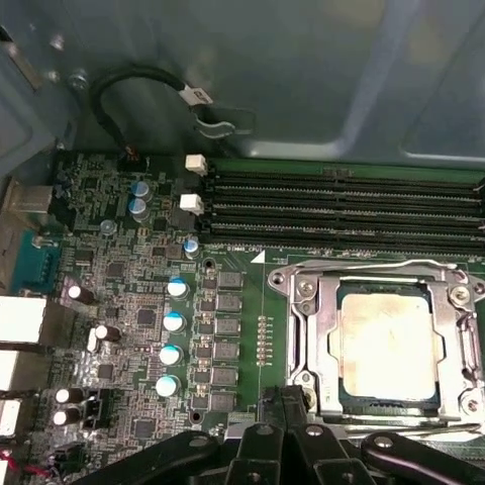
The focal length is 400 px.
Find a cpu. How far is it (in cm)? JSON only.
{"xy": [387, 345], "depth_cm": 16.9}
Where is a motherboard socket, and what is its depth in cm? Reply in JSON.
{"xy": [304, 334], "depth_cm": 17.3}
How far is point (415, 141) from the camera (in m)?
0.189
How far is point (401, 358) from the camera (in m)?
0.167
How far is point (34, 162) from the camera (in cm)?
18.0
